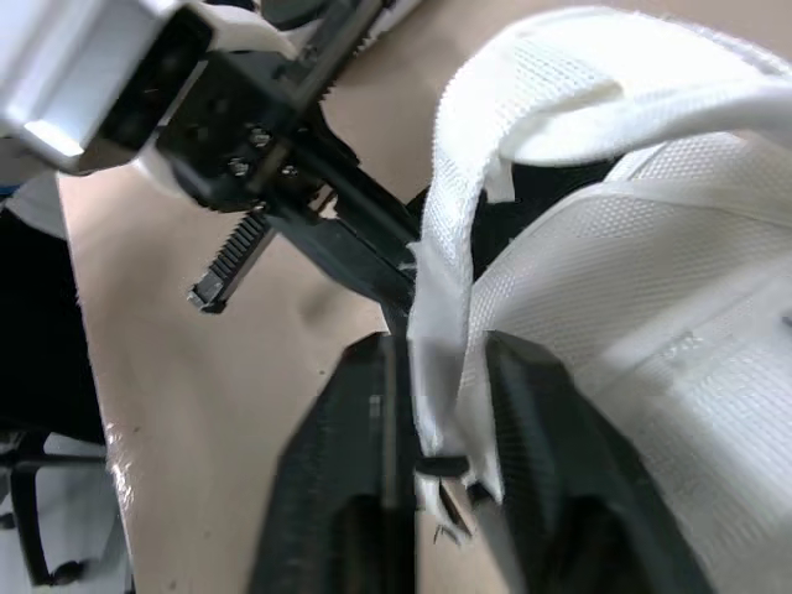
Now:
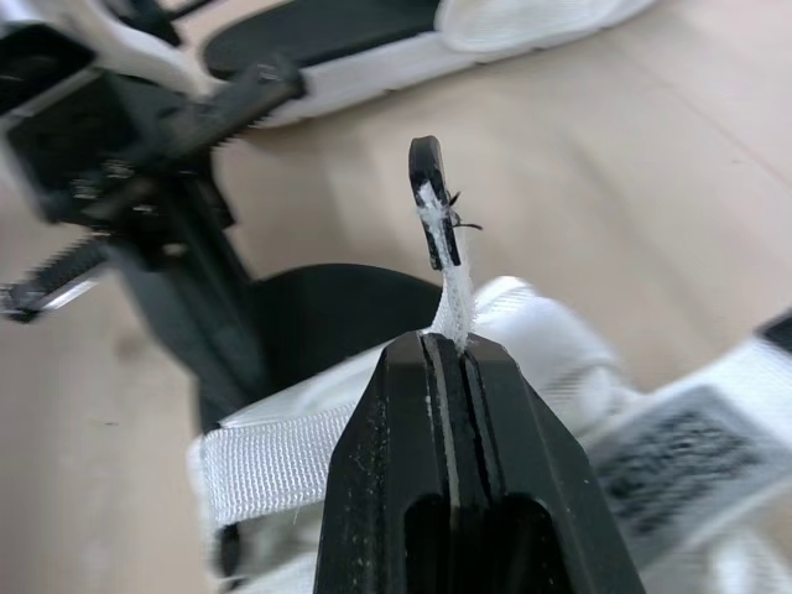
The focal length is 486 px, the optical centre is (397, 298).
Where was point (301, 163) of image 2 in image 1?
[392, 83]
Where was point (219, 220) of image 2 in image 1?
[352, 160]
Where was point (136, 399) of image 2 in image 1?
[335, 347]
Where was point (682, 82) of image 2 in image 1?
out of view
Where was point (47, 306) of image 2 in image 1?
[235, 292]
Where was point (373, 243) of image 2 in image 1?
hidden
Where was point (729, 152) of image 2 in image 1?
out of view
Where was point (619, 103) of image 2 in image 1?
out of view
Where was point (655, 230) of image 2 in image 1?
out of view
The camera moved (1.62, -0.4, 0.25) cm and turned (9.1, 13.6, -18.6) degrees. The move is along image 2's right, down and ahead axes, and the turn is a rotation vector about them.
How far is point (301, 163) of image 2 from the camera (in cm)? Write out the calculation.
Same point in image 1: (392, 83)
Lens distortion: small
With the camera's turn undone = (392, 83) rotated by (-9.1, -13.6, 18.6) degrees = (335, 158)
Disparity in x = 335 - 301 = 34 px
Pixels from centre = 335 - 397 = -62 px
Depth = (focal length * move right - pixels from centre * move ahead) / disparity = (486 * 1.62 - (-62) * 0.25) / 34 = (787.32 - (-15.5)) / 34 = 802.82 / 34 = 23.6 cm
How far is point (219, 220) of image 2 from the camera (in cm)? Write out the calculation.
Same point in image 1: (352, 160)
Lens distortion: small
With the camera's turn undone = (352, 160) rotated by (-9.1, -13.6, 18.6) degrees = (272, 210)
Disparity in x = 272 - 219 = 53 px
Pixels from centre = 272 - 397 = -125 px
Depth = (focal length * move right - pixels from centre * move ahead) / disparity = (486 * 1.62 - (-125) * 0.25) / 53 = (787.32 - (-31.25)) / 53 = 818.57 / 53 = 15.4 cm
